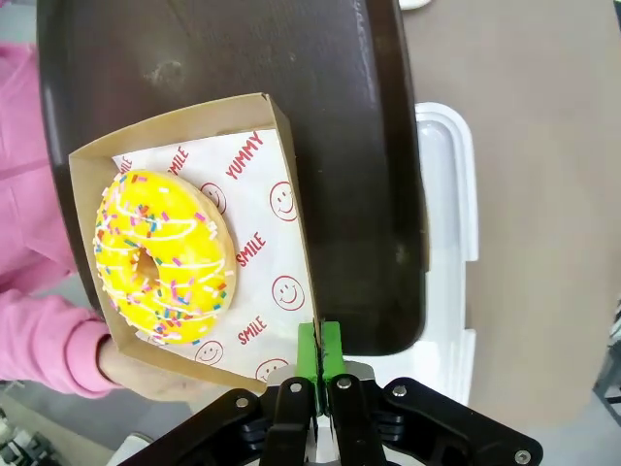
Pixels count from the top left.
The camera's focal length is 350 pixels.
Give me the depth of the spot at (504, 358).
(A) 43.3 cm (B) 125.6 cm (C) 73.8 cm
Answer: (A)
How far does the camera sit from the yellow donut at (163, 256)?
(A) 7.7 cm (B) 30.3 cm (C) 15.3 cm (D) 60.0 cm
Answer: (C)
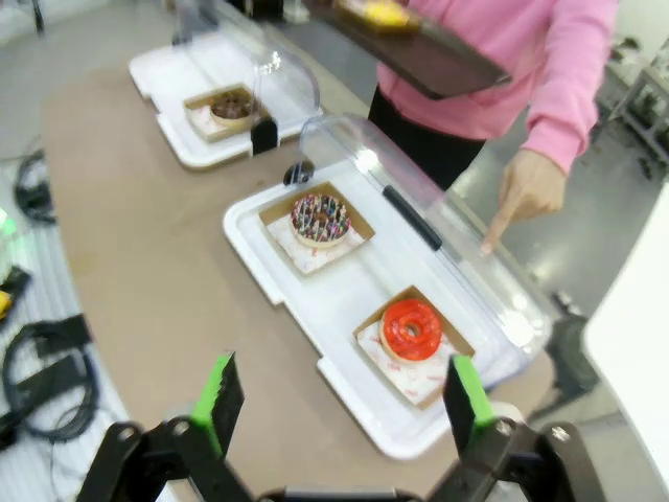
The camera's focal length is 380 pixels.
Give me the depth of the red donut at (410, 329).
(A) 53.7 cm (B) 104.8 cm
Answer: (A)
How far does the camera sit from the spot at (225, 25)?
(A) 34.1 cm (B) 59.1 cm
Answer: (B)
